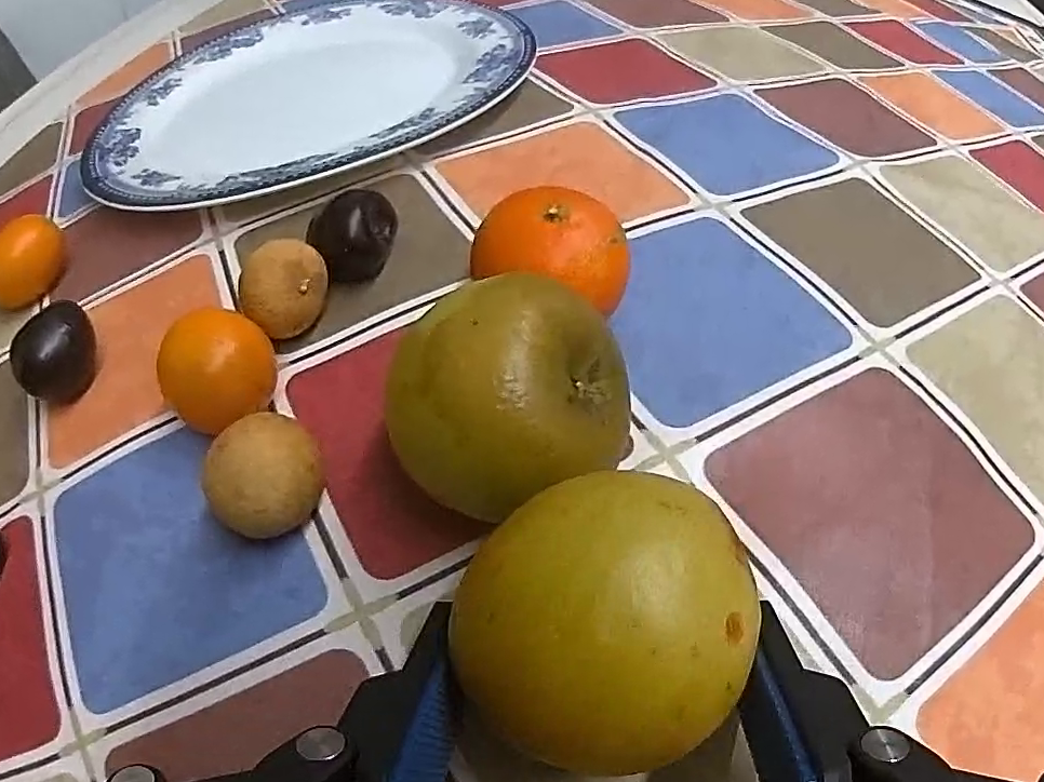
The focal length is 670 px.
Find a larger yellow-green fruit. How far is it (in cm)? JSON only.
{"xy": [605, 619], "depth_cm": 8.3}
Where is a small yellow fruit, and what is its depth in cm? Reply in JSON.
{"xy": [264, 482], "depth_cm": 12.0}
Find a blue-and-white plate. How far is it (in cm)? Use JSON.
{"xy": [311, 92], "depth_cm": 25.4}
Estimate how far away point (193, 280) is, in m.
0.183
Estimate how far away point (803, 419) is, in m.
0.162
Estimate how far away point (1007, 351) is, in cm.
18.4
